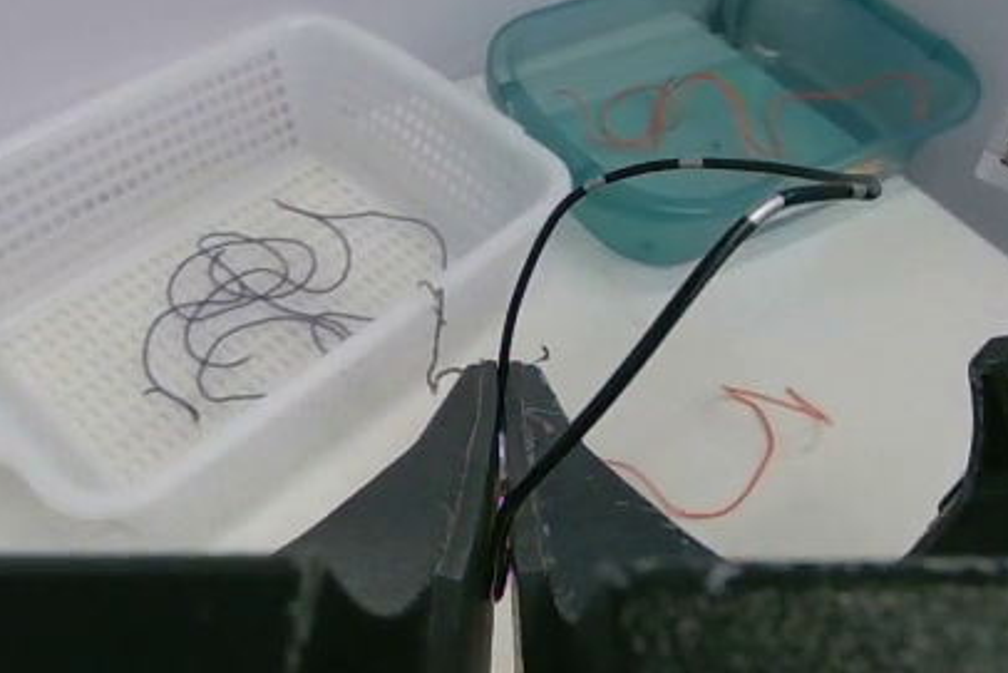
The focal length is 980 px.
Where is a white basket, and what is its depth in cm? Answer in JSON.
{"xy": [18, 269], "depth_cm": 61.8}
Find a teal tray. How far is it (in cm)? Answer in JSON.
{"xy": [763, 58], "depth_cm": 90.7}
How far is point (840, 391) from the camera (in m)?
0.640
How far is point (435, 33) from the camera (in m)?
0.784
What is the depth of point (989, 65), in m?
0.771
